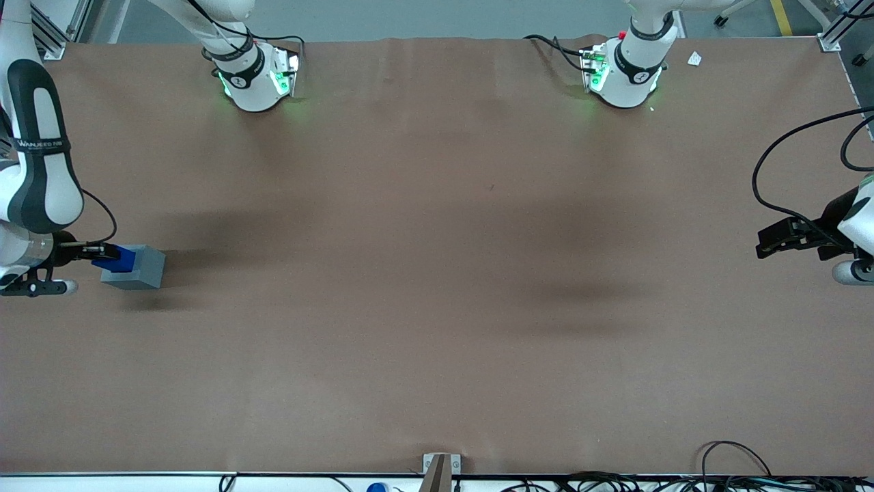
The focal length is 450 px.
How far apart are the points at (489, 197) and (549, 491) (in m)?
0.696
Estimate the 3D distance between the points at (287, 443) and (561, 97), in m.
1.145
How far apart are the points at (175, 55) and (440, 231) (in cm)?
100.0
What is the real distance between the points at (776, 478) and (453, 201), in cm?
92.8
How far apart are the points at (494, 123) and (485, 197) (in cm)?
23.0
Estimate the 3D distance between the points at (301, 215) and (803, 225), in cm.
102.4
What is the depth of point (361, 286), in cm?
111.2
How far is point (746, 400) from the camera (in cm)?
99.7
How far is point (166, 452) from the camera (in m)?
0.983
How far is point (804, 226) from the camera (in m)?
0.585
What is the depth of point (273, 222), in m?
1.175
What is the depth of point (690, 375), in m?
1.017
